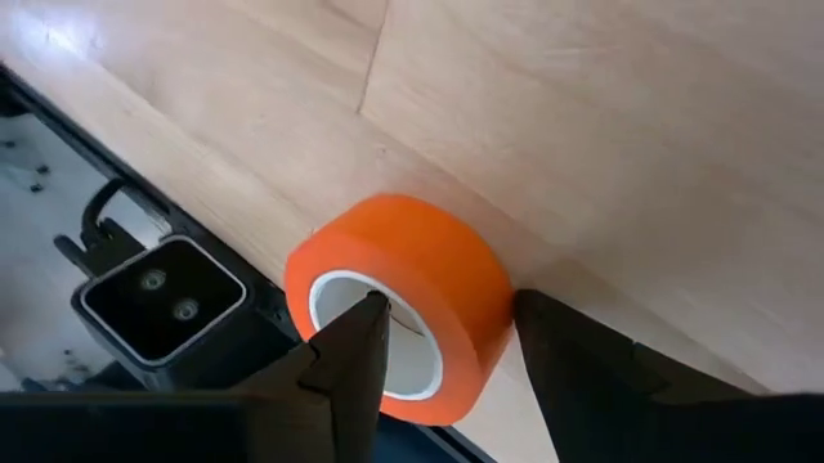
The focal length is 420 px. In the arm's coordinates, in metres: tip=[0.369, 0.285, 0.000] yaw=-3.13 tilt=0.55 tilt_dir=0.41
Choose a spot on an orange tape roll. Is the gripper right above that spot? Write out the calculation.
Orange tape roll: pixel (402, 304)
Spot straight below the gripper: (453, 305)
Offset right in the picture ≈ -0.007 m
Offset up in the picture ≈ 0.008 m
Picture right, in the arm's axes = (cos(yaw), sin(yaw)) = (cos(-3.13), sin(-3.13)) = (-1.000, -0.012)
Picture up, in the arm's axes = (-sin(yaw), cos(yaw)) = (0.012, -1.000)
Move = offset right × picture right + offset up × picture up = -0.007 × (-1.000, -0.012) + 0.008 × (0.012, -1.000) = (0.007, -0.008) m
Target = tip + move = (0.369, 0.285) + (0.007, -0.008) = (0.376, 0.277) m
Distance to move = √(0.007² + (-0.008)²) = 0.011 m
Lined up (within 0.02 m)? 0.011 < 0.02, so yes
